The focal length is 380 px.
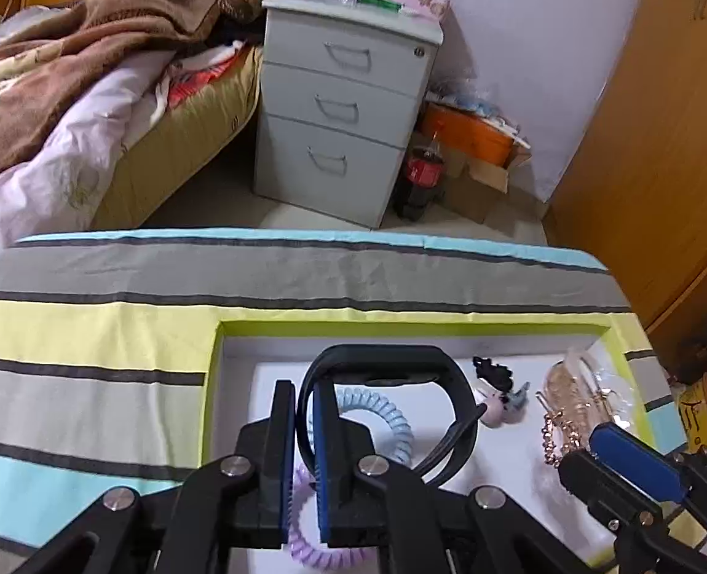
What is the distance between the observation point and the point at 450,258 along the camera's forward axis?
11.38 inches

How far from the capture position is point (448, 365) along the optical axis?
126 millimetres

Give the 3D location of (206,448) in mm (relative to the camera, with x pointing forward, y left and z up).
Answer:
(135, 58, -66)

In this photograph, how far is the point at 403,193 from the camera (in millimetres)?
1078

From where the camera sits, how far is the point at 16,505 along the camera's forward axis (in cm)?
10.4

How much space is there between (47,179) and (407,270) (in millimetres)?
417

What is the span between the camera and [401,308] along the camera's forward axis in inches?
9.67

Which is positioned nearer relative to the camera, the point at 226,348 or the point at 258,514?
the point at 258,514

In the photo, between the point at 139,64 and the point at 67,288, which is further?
the point at 139,64

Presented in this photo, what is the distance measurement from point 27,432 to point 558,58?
147.4 cm

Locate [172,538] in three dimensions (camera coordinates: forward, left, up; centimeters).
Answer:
(5.1, 3.1, -4.6)

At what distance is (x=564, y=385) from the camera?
0.211 metres

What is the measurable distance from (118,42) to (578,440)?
0.840m

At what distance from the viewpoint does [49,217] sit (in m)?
0.325

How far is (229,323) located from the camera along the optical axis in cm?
17.2

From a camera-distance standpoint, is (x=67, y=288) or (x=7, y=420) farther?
(x=67, y=288)

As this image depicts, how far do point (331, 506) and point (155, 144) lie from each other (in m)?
0.673
